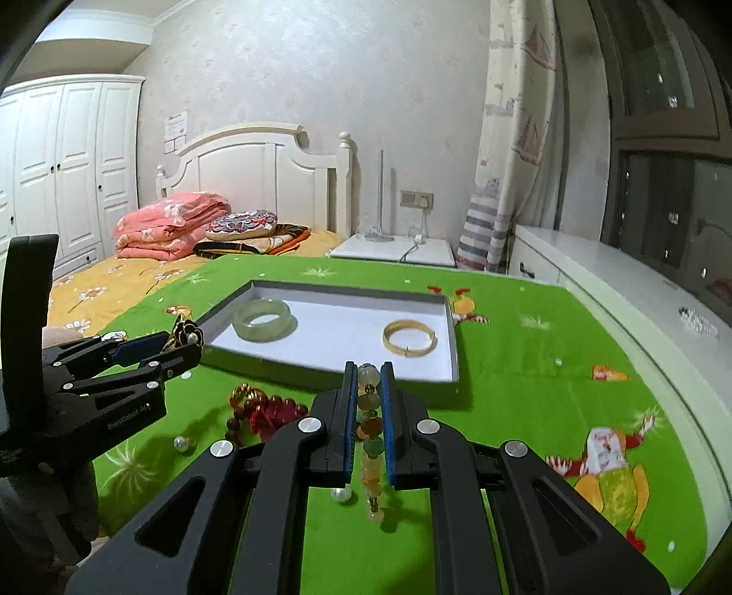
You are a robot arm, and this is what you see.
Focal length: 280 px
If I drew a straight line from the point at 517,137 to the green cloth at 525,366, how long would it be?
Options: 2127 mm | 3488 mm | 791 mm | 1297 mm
791 mm
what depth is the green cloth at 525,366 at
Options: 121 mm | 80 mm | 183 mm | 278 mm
278 mm
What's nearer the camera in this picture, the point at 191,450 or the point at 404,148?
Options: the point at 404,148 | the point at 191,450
the point at 191,450
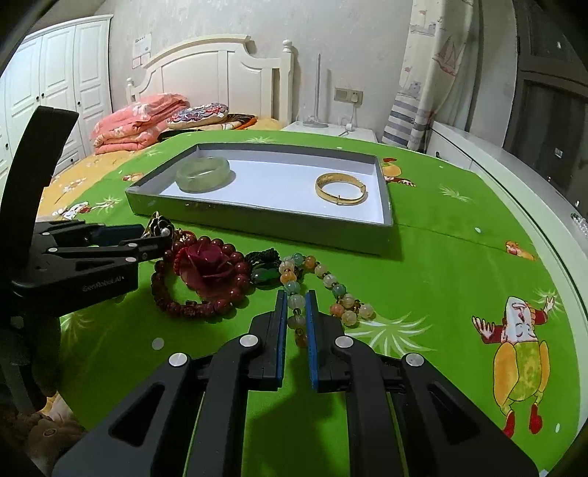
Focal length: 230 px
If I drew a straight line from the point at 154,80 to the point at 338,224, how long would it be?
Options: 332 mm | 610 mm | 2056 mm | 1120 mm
2056 mm
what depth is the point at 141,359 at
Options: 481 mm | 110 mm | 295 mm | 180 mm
110 mm
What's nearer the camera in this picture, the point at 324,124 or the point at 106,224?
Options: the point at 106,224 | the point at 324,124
the point at 106,224
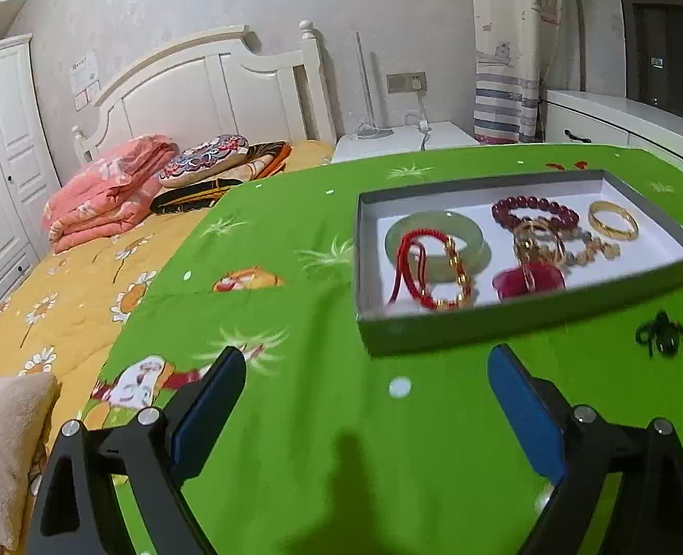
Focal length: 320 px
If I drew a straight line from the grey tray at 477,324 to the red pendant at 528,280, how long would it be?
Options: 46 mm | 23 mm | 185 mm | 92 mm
46 mm
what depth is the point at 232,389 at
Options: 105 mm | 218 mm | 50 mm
105 mm
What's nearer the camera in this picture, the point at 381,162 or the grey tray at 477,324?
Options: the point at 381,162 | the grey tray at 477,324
the grey tray at 477,324
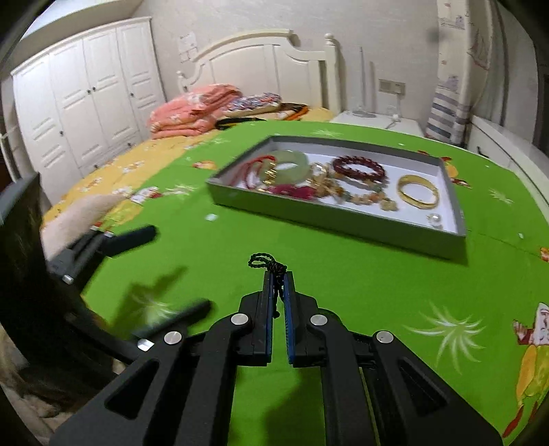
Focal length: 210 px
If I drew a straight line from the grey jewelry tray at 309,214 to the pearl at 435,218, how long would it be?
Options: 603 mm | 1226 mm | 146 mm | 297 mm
146 mm
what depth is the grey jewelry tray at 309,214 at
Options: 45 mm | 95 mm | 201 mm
201 mm
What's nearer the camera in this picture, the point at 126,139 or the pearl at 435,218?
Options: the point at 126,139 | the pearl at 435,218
the pearl at 435,218
